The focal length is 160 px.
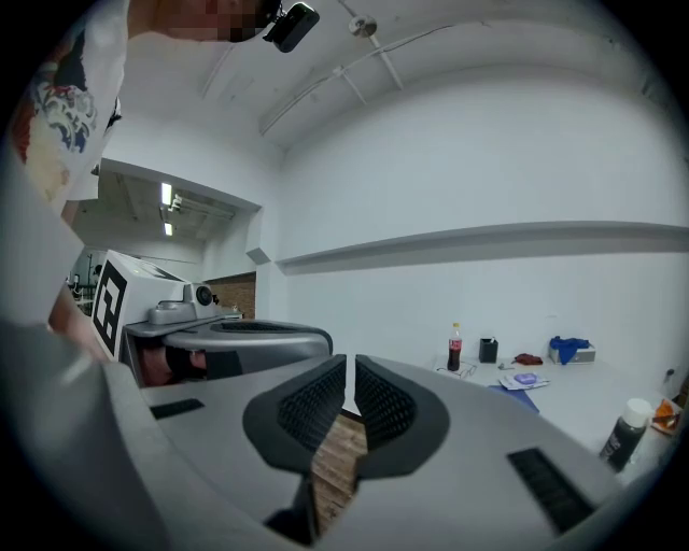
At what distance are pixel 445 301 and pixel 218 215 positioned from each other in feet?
13.660

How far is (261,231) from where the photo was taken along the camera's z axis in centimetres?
156.6

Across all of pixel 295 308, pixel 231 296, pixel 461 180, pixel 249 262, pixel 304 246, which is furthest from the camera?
pixel 231 296

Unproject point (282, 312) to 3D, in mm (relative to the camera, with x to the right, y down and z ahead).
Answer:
(-725, 410, 1697)

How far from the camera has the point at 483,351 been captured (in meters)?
0.668

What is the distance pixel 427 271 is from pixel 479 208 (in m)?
0.470

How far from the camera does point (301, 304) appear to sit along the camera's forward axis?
158.5 centimetres

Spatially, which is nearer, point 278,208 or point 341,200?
point 341,200

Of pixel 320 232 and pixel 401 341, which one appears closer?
pixel 401 341

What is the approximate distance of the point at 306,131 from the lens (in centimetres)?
155.7

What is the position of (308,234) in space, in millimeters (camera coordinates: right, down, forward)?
(-353, -361, 1384)

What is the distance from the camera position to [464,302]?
82.3 centimetres

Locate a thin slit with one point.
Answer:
(352,362)

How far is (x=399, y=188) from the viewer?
0.956 meters

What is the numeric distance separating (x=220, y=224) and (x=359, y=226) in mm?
4313

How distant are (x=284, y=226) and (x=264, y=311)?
0.952 metres

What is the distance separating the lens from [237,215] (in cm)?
273.2

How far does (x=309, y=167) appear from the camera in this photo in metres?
1.492
